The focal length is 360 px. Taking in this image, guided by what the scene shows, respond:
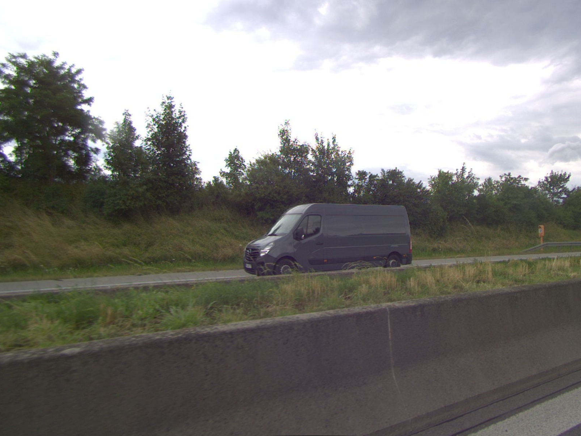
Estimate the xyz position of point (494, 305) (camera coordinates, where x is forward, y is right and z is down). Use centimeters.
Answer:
(333, 198, 81)

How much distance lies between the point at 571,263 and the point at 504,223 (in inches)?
1304

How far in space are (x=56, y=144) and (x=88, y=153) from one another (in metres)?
3.33

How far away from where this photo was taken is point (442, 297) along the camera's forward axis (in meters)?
3.06

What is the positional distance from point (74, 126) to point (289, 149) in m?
13.7

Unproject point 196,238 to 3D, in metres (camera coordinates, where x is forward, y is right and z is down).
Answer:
(19.17, -4.87, 1.06)

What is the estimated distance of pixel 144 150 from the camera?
72.7 ft

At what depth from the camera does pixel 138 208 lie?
21.0 metres

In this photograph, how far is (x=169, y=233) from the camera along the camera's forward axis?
19.1 m

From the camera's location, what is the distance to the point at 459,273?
4.34 meters

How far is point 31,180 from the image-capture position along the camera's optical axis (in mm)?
20692

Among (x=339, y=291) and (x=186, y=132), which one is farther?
(x=186, y=132)

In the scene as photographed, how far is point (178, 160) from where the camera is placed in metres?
21.8

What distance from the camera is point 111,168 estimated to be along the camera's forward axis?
21132mm

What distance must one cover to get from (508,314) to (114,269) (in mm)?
13552

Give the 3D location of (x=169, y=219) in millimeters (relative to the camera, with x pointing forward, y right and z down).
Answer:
(20516, -6722, 108)

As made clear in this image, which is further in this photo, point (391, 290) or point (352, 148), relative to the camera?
point (352, 148)

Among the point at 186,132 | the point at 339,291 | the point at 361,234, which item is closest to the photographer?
the point at 339,291

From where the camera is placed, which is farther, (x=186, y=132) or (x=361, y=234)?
(x=186, y=132)

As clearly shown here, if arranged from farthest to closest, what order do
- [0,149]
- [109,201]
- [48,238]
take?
1. [0,149]
2. [109,201]
3. [48,238]

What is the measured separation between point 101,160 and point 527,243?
35.6 m

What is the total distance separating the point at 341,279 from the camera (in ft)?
13.0

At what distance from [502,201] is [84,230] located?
3759cm
